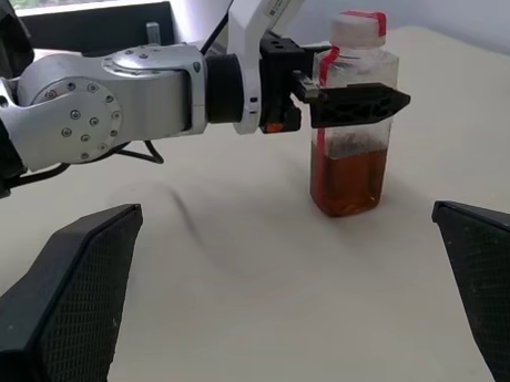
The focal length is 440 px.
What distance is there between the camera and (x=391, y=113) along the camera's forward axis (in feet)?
1.076

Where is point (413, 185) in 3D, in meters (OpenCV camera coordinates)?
(0.145, -0.005, 0.408)

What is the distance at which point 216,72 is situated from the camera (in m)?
0.294

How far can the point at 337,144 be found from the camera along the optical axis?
1.089 feet

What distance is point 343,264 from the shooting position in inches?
12.75

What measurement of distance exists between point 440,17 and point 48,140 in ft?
2.598

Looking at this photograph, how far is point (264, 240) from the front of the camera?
0.348 meters

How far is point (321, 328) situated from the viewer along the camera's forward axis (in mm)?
278

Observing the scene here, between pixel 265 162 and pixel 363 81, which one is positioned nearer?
pixel 363 81

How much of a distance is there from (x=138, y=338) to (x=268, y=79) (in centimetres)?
19.0

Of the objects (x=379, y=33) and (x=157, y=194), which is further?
(x=157, y=194)

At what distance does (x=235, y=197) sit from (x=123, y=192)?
10.6 centimetres

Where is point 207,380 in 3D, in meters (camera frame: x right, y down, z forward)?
(-0.027, 0.106, 0.248)

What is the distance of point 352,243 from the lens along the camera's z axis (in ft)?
1.124

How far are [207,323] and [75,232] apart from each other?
218mm

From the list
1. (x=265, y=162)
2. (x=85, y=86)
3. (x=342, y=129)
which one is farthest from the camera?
(x=265, y=162)

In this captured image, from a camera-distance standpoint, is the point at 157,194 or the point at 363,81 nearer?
the point at 363,81

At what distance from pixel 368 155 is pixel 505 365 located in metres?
0.278

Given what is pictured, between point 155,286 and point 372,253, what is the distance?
16.1cm

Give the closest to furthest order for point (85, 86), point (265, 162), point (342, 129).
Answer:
point (85, 86)
point (342, 129)
point (265, 162)

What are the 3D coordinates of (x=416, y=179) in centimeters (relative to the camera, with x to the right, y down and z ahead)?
(15.1, -1.1, 41.5)

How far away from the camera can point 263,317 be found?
0.286m

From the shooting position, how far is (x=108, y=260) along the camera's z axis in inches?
3.18
